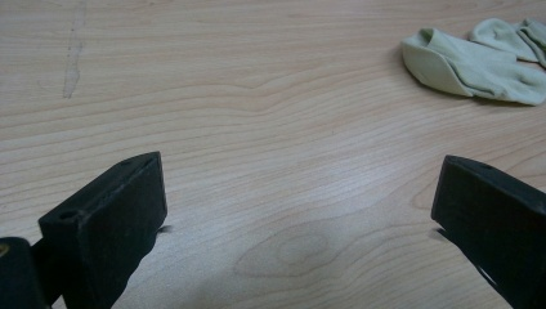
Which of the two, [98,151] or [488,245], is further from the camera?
[98,151]

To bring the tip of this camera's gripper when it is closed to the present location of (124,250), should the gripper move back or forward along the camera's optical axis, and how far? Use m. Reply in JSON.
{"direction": "back", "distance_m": 0.045}

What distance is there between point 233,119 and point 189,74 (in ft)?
0.194

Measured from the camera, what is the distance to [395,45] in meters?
0.264

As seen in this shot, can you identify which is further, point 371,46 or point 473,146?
point 371,46

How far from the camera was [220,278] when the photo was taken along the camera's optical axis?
0.381 ft

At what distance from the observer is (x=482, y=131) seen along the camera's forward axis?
0.191m

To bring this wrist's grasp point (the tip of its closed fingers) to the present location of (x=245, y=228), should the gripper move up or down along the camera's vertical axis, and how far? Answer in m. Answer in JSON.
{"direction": "down", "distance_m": 0.027}

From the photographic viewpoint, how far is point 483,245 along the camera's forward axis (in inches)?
2.92

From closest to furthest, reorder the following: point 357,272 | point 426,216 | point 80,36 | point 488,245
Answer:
1. point 488,245
2. point 357,272
3. point 426,216
4. point 80,36

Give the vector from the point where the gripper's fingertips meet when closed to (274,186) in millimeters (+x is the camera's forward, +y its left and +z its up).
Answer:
(35, 9, -9)

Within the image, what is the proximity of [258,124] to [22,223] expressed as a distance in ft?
0.416

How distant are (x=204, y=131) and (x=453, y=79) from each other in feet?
0.597

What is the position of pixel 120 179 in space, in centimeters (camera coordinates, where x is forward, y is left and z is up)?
(7.0, 3.8, -0.6)

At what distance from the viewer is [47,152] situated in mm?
151

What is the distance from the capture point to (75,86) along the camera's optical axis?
188 mm

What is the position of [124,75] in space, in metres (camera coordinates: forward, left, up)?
(0.201, 0.107, 0.057)

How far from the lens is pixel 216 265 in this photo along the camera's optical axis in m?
0.119

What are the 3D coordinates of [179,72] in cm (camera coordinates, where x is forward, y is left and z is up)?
(20.8, 7.0, 6.1)

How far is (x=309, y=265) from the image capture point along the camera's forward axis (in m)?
0.123

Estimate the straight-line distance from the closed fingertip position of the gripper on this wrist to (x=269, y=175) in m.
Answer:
0.041

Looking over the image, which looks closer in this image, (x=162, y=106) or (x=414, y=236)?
(x=414, y=236)

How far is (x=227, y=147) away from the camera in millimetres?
163

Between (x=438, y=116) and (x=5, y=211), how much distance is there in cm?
25.7

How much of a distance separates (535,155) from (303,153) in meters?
0.153

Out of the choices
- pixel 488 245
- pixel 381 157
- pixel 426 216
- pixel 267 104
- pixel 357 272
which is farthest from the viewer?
pixel 267 104

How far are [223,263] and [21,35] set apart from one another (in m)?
0.253
